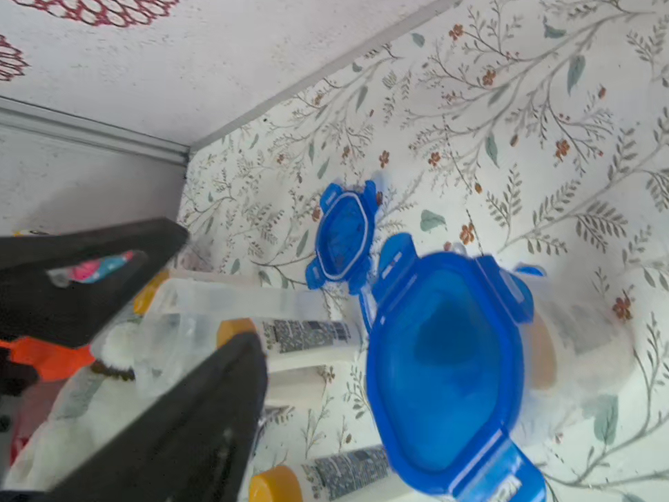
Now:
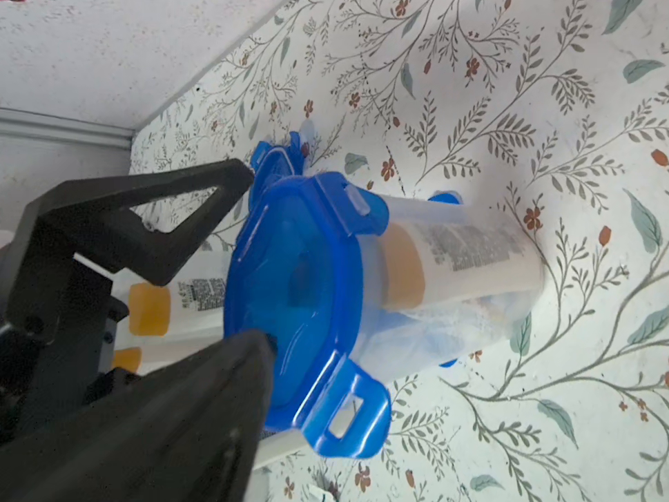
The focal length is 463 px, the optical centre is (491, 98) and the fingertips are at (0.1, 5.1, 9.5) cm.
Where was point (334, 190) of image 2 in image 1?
[493, 275]
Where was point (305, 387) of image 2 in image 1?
[464, 458]
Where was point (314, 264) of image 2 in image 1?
[468, 340]
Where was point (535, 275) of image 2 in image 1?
[624, 365]
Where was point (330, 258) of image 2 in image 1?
[494, 341]
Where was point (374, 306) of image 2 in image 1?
[527, 391]
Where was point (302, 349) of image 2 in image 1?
[454, 419]
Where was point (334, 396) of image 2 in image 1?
[495, 474]
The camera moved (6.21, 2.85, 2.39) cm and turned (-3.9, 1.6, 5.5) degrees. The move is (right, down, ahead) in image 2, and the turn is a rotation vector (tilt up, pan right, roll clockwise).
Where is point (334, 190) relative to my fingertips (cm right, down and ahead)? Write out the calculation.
Same point in image 1: (493, 275)
Lens distortion: small
Without the rotation = (493, 275) rotated by (3.9, -1.6, -5.5) degrees = (495, 239)
Parallax in x = 495 - 334 = 161 px
Pixels from centre = 495 - 491 = 4 px
Depth = (focal length * move right - pixels from centre * move ahead) / parallax = (463 * 6.21 - 4 * 2.39) / 161 = (2875.23 - 9.56) / 161 = 2865.67 / 161 = 17.8 cm
Right of the camera ≈ -6.0 cm
Down from the camera ≈ 3.3 cm
Offset = (right, down, depth) - fingertips = (-6.0, 3.3, 17.8) - (0.1, 5.1, 9.5) = (-6.1, -1.8, 8.3) cm
If I closed now, would that point be between the fingertips? no
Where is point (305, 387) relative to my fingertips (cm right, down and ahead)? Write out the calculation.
Same point in image 1: (464, 458)
Lens distortion: small
Without the rotation = (464, 458) rotated by (3.9, -1.6, -5.5) degrees = (484, 412)
Parallax in x = 484 - 305 = 179 px
Pixels from centre = 484 - 491 = -7 px
Depth = (focal length * move right - pixels from centre * move ahead) / parallax = (463 * 6.21 - (-7) * 2.39) / 179 = (2875.23 - (-16.73)) / 179 = 2891.96 / 179 = 16.2 cm
Right of the camera ≈ -6.5 cm
Down from the camera ≈ 9.4 cm
Offset = (right, down, depth) - fingertips = (-6.5, 9.4, 16.2) - (0.1, 5.1, 9.5) = (-6.6, 4.3, 6.7) cm
If I closed now, would that point be between the fingertips? no
